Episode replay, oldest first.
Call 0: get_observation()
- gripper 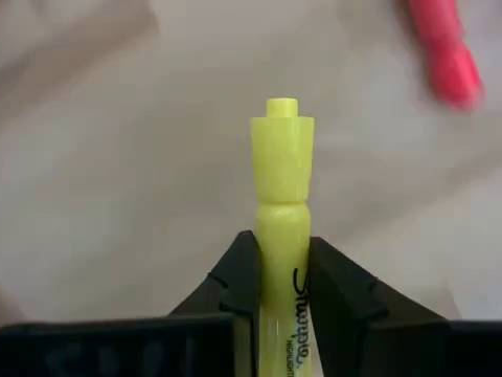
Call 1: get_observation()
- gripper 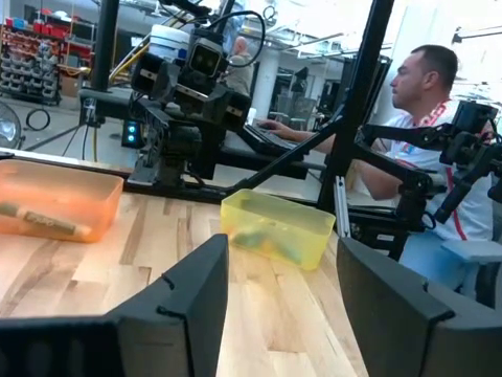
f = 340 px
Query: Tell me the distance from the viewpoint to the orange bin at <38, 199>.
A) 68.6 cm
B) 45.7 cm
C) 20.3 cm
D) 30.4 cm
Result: B
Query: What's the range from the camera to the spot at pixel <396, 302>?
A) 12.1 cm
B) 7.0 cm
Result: B
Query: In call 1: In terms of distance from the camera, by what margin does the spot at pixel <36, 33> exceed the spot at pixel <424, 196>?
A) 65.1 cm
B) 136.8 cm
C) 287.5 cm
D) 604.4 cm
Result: C
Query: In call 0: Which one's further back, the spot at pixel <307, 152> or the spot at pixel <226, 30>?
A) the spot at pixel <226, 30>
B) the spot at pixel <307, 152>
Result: A
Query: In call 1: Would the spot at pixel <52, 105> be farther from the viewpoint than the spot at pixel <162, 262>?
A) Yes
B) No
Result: A
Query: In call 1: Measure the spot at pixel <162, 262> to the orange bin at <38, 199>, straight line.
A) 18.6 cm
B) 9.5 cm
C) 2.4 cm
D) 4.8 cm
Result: A
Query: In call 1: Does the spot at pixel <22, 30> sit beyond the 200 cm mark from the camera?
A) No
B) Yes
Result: B
